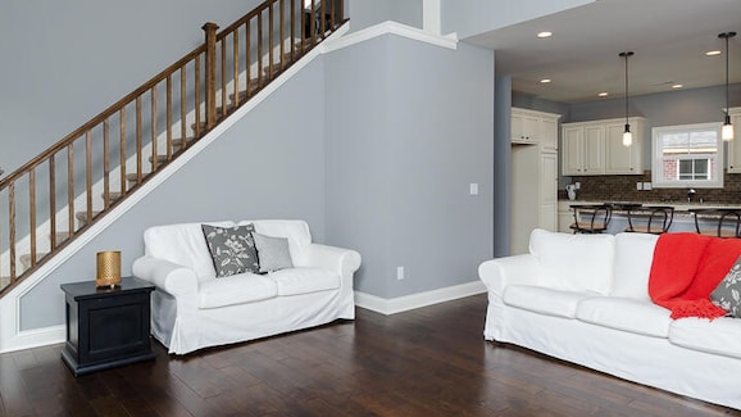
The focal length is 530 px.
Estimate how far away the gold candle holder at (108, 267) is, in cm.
369.7
